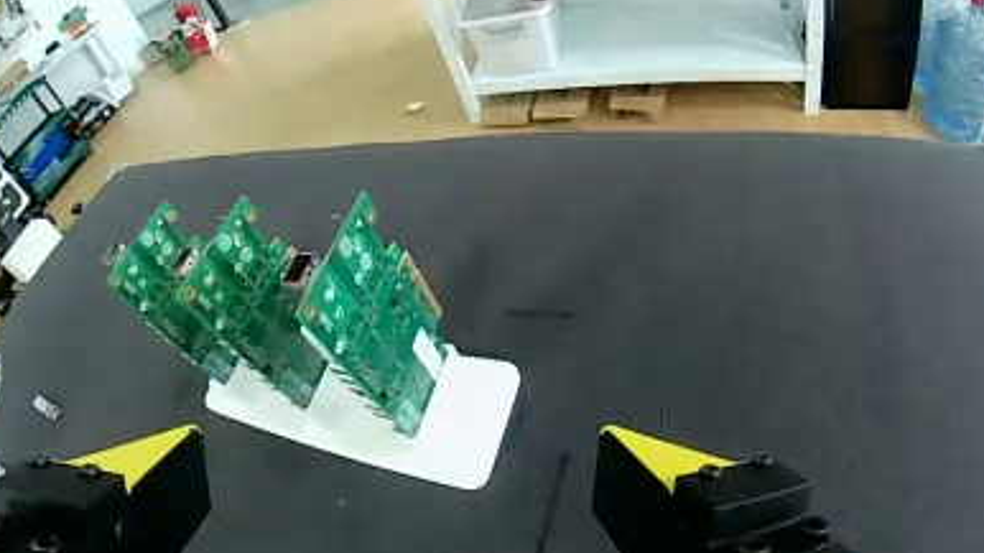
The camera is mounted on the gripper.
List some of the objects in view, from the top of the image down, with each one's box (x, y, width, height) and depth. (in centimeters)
white metal shelf: [472, 0, 334, 97], 158.6 cm
green circuit board: [301, 194, 148, 242], 23.4 cm
green circuit board: [181, 199, 145, 209], 26.6 cm
green circuit board: [107, 204, 130, 178], 29.0 cm

